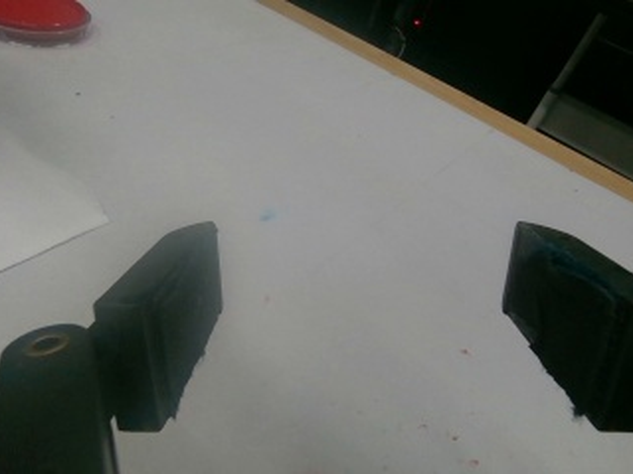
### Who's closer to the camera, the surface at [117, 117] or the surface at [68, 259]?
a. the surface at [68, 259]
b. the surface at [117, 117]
a.

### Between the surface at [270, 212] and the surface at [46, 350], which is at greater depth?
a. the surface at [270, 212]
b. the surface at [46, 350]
a.

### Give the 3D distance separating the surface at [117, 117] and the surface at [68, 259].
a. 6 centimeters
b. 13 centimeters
b.

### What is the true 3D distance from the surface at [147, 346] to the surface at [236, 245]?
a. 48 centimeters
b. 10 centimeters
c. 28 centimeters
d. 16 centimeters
d.

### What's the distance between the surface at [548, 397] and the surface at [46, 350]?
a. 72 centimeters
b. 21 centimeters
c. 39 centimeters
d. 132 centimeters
b.

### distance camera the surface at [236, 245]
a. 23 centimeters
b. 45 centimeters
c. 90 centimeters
a.

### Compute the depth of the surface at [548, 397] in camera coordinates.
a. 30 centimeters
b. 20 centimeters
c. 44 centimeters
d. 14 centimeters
b.

